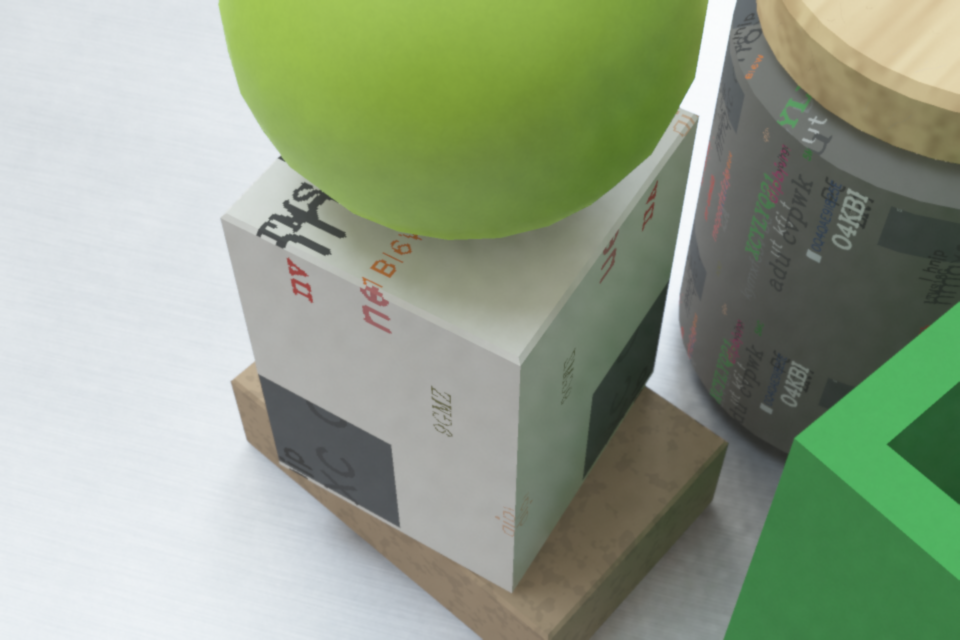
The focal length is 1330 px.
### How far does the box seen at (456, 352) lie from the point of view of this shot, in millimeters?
202 mm

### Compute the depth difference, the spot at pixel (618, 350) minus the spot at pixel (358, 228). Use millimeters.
38 mm

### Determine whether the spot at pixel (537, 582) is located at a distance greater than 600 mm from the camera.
no

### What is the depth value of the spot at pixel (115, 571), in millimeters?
289 mm

